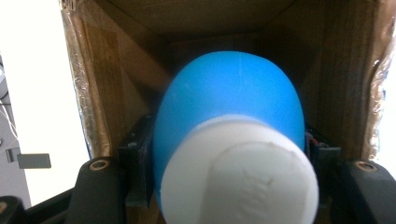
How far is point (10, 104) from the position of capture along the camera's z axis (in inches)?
10.69

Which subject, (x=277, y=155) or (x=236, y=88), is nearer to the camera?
(x=277, y=155)

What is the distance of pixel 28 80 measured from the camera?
0.26m

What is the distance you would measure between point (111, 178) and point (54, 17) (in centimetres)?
27.0

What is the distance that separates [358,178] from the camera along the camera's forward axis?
0.06m

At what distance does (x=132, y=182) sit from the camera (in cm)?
7.3

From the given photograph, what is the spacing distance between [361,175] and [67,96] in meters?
0.30

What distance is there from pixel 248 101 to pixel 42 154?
32.1 centimetres

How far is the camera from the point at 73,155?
280 mm

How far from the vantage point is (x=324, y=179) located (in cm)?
7.6

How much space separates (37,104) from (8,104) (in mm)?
42

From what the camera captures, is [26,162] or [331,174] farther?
[26,162]

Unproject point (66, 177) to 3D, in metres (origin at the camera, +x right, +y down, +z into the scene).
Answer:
(-0.187, 0.093, 0.287)

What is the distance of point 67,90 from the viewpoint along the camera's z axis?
0.26 m

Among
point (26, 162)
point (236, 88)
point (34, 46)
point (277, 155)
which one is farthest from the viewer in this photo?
point (26, 162)

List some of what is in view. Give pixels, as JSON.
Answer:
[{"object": "cardboard box", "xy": [106, 84]}]

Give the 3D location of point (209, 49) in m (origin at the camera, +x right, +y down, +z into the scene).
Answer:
(0.014, -0.074, 0.241)

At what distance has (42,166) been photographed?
28.5 cm
